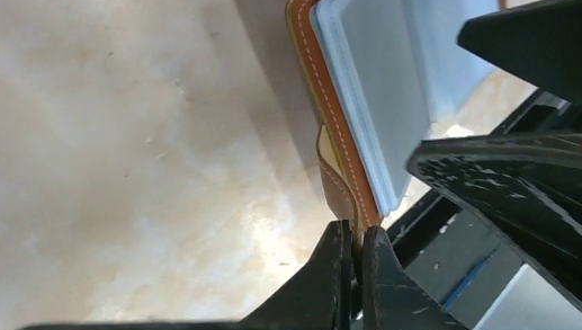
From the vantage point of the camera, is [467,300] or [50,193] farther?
[467,300]

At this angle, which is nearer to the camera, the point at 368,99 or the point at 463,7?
the point at 368,99

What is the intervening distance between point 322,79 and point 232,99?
36 mm

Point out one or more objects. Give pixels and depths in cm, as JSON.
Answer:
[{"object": "card holder", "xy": [400, 74], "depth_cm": 19.8}]

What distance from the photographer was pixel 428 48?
8.38 inches

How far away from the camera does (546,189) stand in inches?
5.24

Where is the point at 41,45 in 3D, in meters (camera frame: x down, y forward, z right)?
(-0.031, 0.138, -0.065)

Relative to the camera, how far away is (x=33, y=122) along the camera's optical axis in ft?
0.465

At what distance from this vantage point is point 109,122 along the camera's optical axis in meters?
0.154

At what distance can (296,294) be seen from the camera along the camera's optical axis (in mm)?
90

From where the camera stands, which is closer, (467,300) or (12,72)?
(12,72)

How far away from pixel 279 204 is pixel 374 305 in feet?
0.408

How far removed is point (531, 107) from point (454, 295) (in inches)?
5.66

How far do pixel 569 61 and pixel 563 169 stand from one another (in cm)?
8.4

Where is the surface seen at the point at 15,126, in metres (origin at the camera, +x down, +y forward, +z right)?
(-0.010, 0.140, -0.072)

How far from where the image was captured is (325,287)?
0.093 m

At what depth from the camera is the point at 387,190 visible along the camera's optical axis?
19.7 centimetres

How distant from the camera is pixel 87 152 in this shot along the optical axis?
0.153 m
